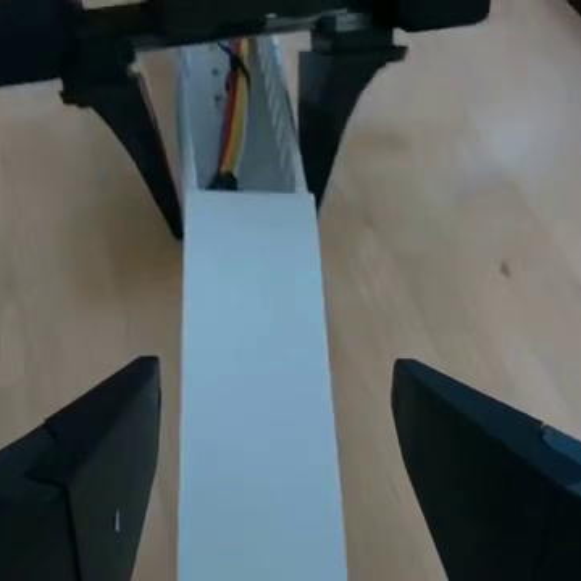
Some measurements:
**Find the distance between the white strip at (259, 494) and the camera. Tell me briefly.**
Close to 16.5 cm.

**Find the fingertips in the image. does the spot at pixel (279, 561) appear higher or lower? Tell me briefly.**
In the image, the spot at pixel (279, 561) appears lower than the fingertips.

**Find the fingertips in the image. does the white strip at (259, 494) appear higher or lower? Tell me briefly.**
In the image, the white strip at (259, 494) appears lower than the fingertips.

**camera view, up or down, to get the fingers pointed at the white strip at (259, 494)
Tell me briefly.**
Down from the camera's view.

